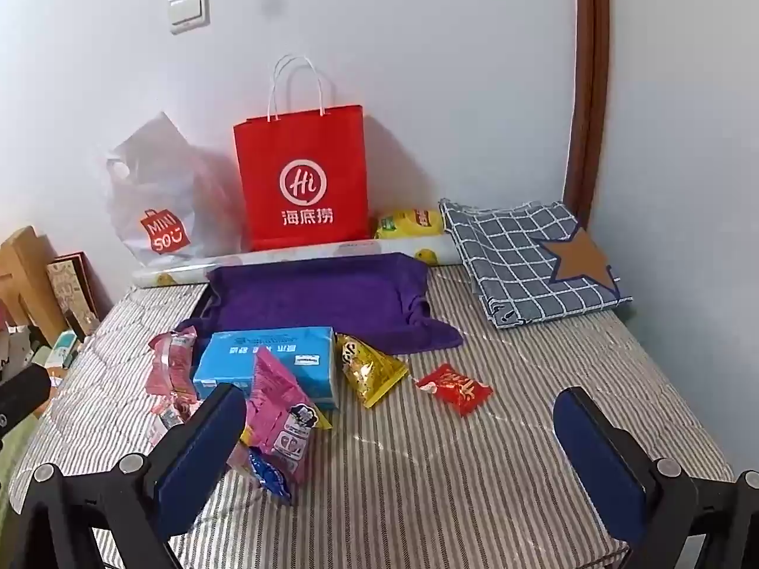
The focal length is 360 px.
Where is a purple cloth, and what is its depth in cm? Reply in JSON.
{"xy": [371, 299], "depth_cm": 55.1}
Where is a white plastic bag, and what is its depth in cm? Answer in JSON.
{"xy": [169, 208], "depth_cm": 54.0}
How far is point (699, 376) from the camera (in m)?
0.40
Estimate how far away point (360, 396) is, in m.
0.39
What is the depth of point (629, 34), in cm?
44.5
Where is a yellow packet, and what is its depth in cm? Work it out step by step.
Position in the image: (371, 373)
Edges: (336, 337), (390, 389)
Size in pixels = √((390 − 336)² + (389 − 337)²) = 75 px
Physical size ≈ 8.5 cm
Depth = focal length × physical size ÷ size in pixels = 360 × 8.5 ÷ 75 = 40.8 cm
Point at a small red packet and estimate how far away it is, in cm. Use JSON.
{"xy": [463, 392], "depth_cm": 36.8}
